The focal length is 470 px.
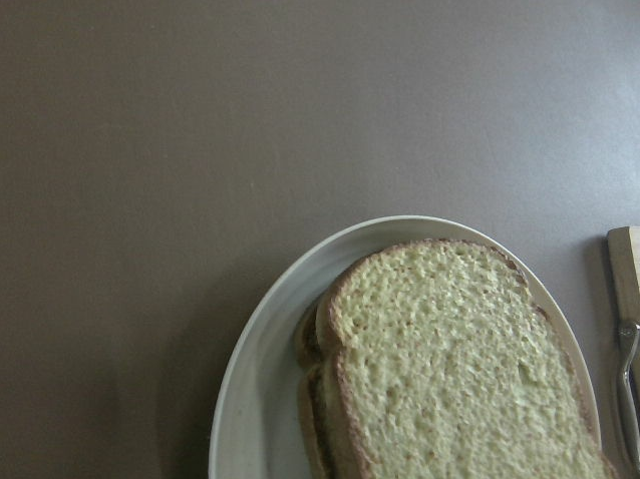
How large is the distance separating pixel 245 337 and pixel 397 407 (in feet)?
0.206

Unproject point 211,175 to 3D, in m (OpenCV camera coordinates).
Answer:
(-0.050, -0.029, 0.214)

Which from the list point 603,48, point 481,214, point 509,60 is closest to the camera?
point 481,214

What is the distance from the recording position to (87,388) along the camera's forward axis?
176mm

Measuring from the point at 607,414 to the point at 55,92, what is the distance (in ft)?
1.138

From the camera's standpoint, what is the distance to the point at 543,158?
0.311m

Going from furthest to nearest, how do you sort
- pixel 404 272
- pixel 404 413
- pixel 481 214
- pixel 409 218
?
pixel 481 214
pixel 409 218
pixel 404 272
pixel 404 413

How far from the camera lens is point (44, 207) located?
0.183m

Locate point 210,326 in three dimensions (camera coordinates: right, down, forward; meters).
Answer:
(-0.047, 0.037, 0.199)

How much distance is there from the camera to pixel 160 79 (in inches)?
8.38

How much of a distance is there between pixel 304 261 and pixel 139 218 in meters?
0.072

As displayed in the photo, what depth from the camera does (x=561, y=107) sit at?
0.330 meters

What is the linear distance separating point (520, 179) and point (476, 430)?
0.175m

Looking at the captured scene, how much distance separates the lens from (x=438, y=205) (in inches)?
10.44

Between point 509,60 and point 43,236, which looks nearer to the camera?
point 43,236

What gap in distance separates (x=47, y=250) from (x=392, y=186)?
0.545 ft

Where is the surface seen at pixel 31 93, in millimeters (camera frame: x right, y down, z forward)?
(-117, -59, 189)

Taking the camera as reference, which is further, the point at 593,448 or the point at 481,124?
the point at 481,124

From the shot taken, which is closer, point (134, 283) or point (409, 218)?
point (134, 283)

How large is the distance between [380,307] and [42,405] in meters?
0.130

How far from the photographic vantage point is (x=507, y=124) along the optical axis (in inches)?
11.93

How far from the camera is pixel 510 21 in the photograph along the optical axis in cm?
32.6

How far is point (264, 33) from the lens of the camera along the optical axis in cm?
24.1
